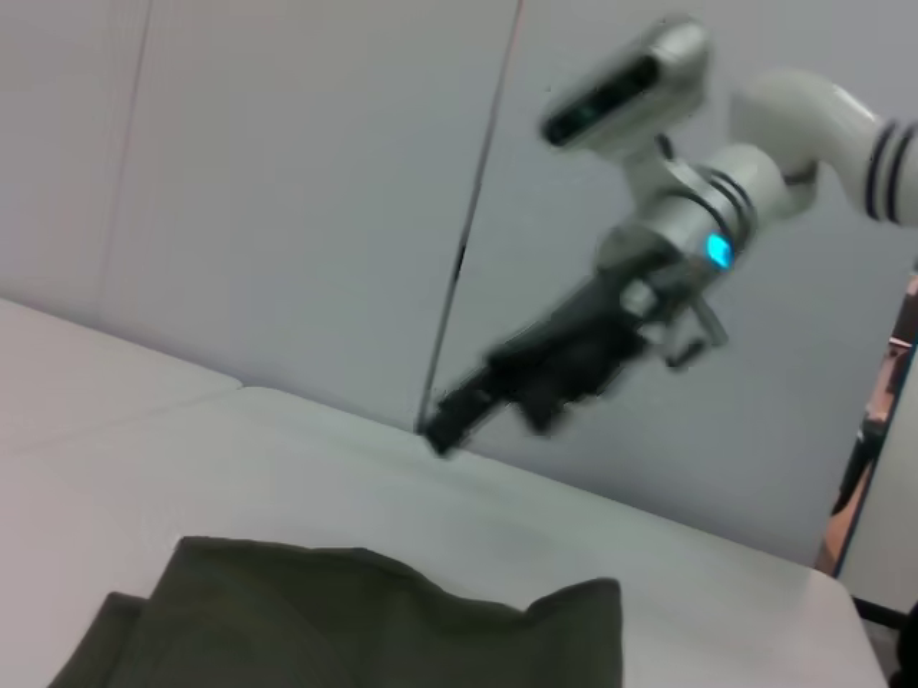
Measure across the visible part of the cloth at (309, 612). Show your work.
Real size ≈ 25.4 cm
Opposite edges: (141, 612), (620, 612)
Size in pixels = 620 - 141 = 479 px
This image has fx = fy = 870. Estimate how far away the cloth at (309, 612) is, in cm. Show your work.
Depth = focal length · real size / size in pixels = 870 · 25.4 / 479 = 46.1 cm
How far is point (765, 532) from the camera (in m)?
0.75
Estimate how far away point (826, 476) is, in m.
0.73
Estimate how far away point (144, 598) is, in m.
0.44
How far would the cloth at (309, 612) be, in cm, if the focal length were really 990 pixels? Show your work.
Depth = focal length · real size / size in pixels = 990 · 25.4 / 479 = 52.5 cm
